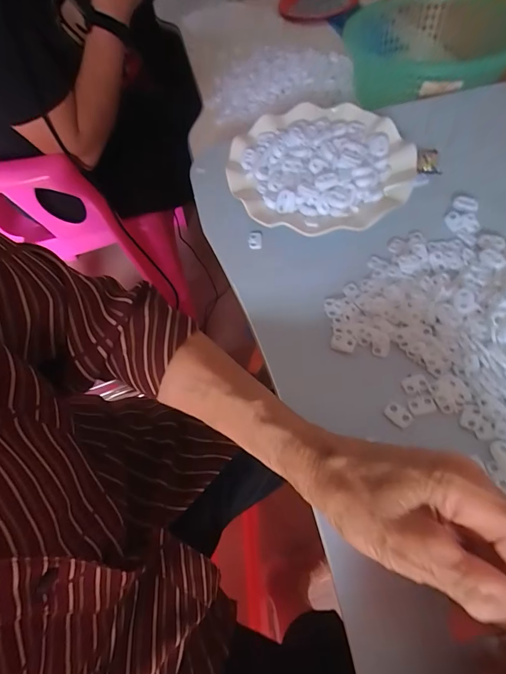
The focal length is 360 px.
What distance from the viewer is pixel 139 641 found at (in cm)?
30.8

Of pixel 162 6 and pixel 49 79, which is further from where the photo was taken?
pixel 162 6

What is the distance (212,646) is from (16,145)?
88.6 cm

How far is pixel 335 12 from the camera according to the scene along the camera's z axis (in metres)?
0.674

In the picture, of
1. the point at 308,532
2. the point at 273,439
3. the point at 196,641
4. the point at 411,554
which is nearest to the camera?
the point at 411,554

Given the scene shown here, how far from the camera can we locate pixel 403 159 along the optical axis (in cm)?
34.7

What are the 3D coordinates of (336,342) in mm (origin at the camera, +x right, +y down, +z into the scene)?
(66, 4, 281)

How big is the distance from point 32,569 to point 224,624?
0.831 ft

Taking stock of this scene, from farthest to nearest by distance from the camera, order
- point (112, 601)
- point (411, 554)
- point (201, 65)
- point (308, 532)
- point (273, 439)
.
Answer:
point (201, 65)
point (308, 532)
point (112, 601)
point (273, 439)
point (411, 554)

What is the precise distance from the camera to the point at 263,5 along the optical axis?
793 mm

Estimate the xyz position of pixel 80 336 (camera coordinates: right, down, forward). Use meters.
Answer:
(-0.121, -0.001, 0.250)

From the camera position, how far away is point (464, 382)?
0.852ft

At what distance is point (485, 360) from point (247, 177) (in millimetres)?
265

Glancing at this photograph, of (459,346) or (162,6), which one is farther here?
(162,6)

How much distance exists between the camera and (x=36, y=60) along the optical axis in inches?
23.83

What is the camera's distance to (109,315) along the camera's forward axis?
0.269 meters

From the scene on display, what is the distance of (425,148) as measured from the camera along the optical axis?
369 millimetres

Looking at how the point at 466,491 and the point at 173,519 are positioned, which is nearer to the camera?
the point at 466,491

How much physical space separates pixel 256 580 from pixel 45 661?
1.969 ft

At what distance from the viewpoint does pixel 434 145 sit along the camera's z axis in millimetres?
372

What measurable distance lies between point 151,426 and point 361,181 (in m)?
0.338

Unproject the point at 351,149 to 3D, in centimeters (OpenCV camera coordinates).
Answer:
(9.6, -18.3, 34.7)

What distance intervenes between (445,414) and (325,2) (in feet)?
2.793
